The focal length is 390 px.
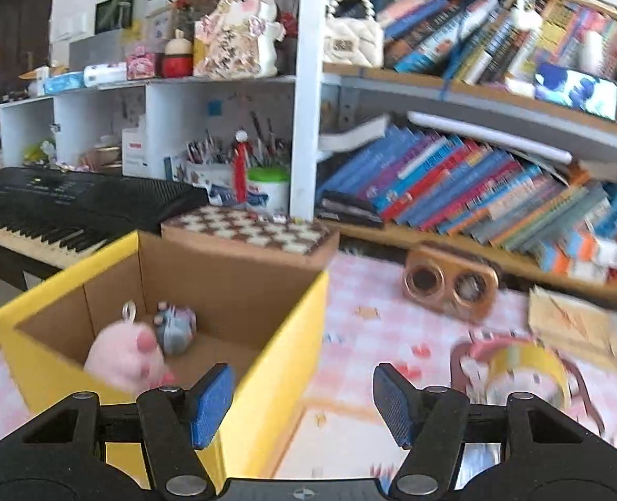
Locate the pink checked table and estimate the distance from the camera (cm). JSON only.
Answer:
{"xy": [368, 317], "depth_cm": 51.3}

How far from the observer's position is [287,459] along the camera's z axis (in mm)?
297

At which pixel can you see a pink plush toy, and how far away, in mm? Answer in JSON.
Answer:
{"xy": [124, 349], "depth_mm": 304}

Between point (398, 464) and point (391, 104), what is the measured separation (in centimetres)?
74.1

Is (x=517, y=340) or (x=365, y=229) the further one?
(x=365, y=229)

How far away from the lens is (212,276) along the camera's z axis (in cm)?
41.2

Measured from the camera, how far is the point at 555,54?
0.526 meters

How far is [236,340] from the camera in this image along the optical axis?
431mm

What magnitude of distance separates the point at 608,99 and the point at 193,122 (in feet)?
3.091

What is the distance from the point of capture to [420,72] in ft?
2.071

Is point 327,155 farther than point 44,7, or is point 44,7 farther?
point 44,7

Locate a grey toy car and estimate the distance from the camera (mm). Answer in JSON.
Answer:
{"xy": [174, 326], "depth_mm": 398}

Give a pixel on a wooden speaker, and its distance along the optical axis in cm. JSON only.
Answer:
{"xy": [453, 285], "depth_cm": 50.7}

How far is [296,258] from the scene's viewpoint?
57.8cm

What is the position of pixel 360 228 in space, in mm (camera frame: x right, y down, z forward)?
(93, -40, 710)

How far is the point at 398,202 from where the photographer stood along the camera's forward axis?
729mm

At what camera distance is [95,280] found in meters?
0.372

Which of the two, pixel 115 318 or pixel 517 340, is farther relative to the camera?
pixel 517 340

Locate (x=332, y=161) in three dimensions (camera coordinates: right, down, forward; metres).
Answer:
(0.046, -0.175, 0.760)

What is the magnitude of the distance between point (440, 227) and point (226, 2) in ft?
1.896

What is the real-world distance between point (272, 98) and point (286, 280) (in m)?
0.703
